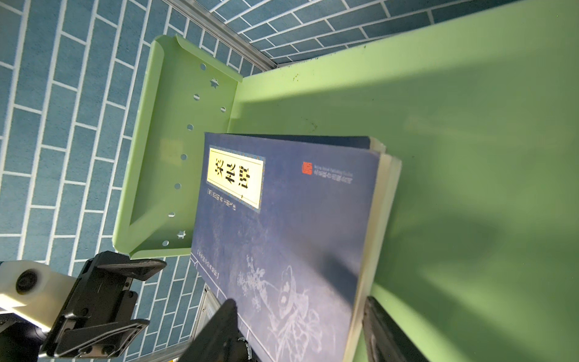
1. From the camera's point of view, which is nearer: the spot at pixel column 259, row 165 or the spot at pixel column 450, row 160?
The spot at pixel column 450, row 160
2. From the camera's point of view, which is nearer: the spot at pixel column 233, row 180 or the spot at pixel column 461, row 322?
The spot at pixel column 461, row 322
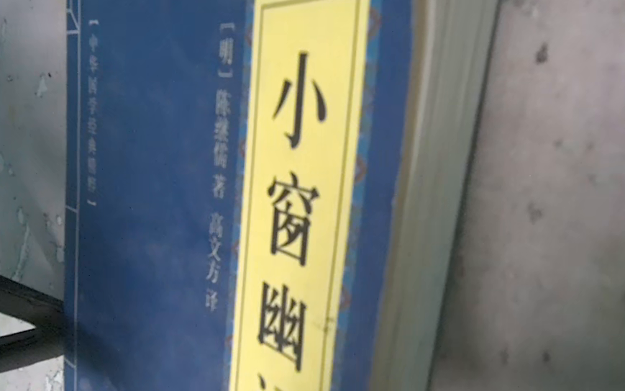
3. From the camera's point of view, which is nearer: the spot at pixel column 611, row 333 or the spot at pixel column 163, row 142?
The spot at pixel column 611, row 333
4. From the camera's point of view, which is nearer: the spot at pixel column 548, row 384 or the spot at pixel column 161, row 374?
The spot at pixel column 548, row 384
